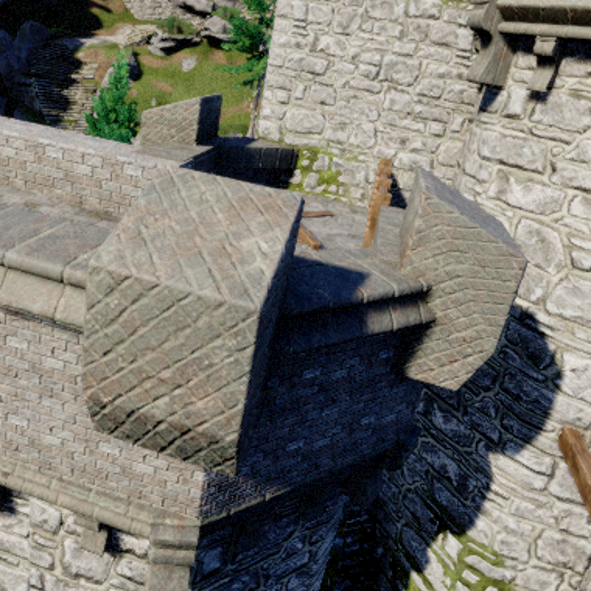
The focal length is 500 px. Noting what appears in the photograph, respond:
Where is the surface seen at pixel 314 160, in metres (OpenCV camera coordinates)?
(0.44, -3.21, 11.41)

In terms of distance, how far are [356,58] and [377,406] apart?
7.51m

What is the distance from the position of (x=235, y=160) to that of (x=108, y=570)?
7.49 m

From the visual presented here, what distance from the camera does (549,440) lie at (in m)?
9.54

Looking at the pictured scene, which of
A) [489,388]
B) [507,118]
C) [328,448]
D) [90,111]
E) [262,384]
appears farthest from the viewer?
[90,111]

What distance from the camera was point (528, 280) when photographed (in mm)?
9074

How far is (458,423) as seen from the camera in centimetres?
1086

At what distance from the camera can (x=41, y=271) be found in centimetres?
444

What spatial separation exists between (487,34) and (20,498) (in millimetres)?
10073

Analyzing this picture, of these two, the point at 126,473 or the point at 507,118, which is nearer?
the point at 126,473

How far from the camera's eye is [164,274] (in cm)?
358

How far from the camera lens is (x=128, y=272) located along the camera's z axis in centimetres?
357

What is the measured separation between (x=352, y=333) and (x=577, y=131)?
222 inches

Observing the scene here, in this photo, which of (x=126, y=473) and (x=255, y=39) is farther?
(x=255, y=39)

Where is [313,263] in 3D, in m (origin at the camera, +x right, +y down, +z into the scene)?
(0.19, -0.39, 5.56)

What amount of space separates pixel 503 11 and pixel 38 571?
11037 mm

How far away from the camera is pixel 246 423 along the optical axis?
13.4ft

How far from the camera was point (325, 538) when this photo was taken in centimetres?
849

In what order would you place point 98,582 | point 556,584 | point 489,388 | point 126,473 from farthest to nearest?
1. point 556,584
2. point 489,388
3. point 98,582
4. point 126,473

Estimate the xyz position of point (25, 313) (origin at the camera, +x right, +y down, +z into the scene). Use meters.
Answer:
(-2.52, 0.15, 4.56)

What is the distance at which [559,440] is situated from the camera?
9.43m

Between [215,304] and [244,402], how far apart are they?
81 centimetres

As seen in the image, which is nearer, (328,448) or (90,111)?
(328,448)
